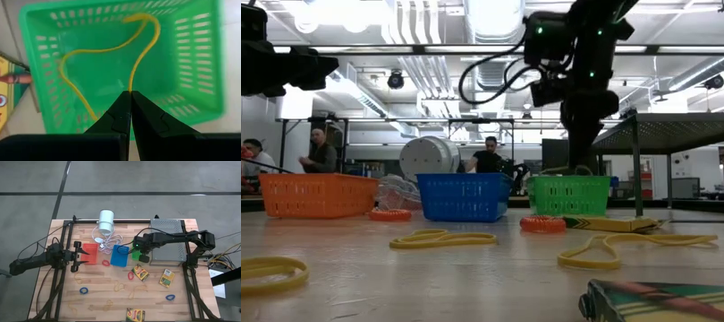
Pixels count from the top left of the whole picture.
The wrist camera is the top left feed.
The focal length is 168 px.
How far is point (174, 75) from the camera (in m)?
0.193
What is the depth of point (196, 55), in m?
0.161
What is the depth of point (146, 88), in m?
0.191
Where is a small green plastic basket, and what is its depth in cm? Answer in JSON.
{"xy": [124, 62], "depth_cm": 18.3}
